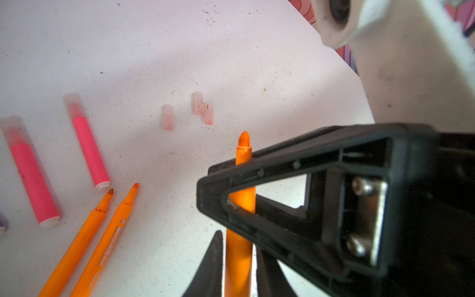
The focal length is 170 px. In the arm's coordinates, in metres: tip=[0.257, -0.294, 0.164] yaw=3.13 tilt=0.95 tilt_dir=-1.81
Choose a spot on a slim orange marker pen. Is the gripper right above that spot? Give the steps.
Slim orange marker pen: pixel (243, 198)
Where the gripper would land: (238, 241)
Offset right in the image ≈ -0.004 m
Offset up in the image ≈ 0.019 m
Image right, in the arm's axes = (cos(yaw), sin(yaw)) = (cos(3.13), sin(3.13)) = (-1.000, 0.012)
Image up, in the arm's axes = (-sin(yaw), cos(yaw)) = (-0.012, -1.000)
Move = offset right * image right + offset up * image up = -0.004 * (-1.000, 0.012) + 0.019 * (-0.012, -1.000) = (0.004, -0.019) m
Goal = tip + move = (0.257, -0.294) + (0.004, -0.019) = (0.261, -0.313) m
Length of the move = sqrt(0.004^2 + (-0.019)^2) = 0.019 m
Lined up (within 0.02 m)? 0.019 < 0.02, so yes
